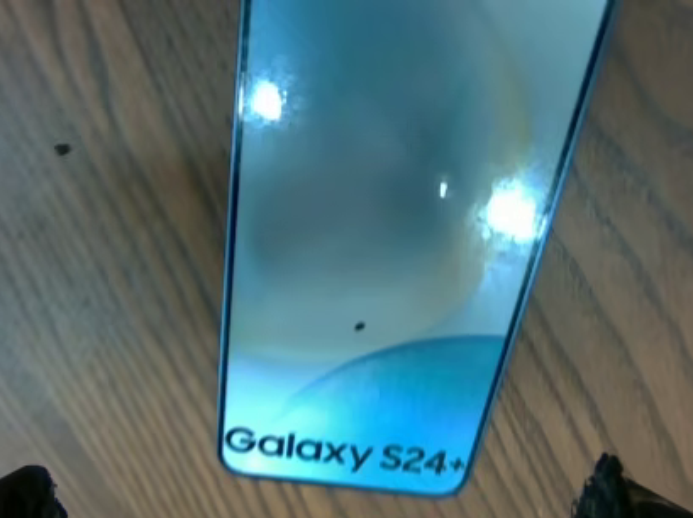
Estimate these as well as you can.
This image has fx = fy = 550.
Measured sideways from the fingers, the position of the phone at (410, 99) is 1.9 cm to the right.
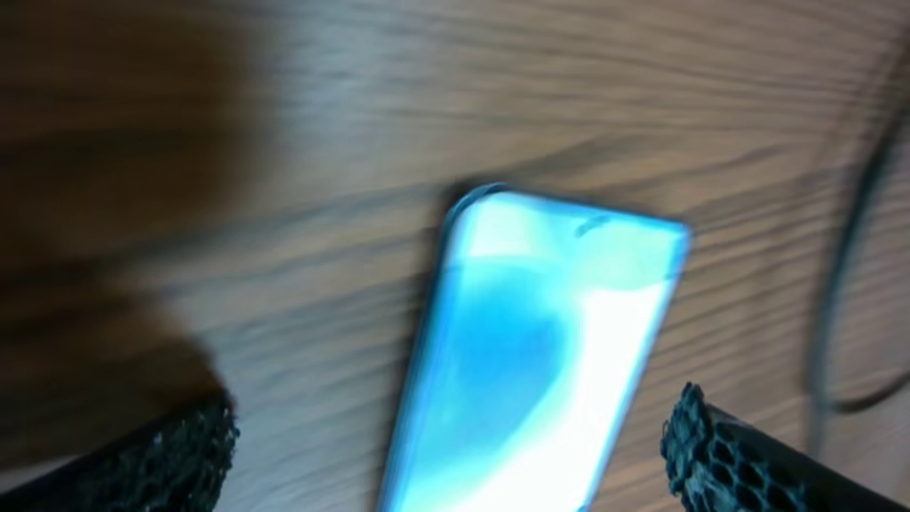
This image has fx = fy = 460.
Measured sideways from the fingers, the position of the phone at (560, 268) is 2.7 cm to the right.
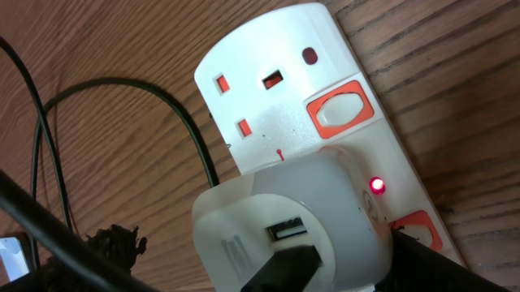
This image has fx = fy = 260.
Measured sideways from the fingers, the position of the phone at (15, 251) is 28.9 cm to the left.
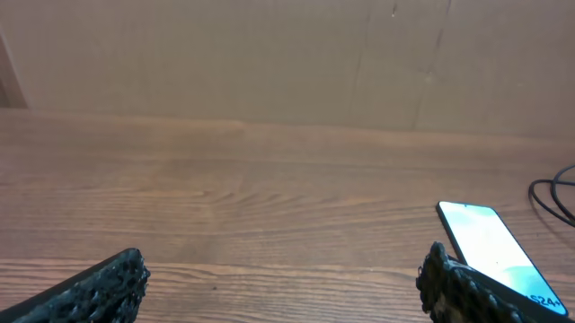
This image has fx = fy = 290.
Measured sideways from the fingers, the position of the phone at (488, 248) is 22.9 cm to the right.
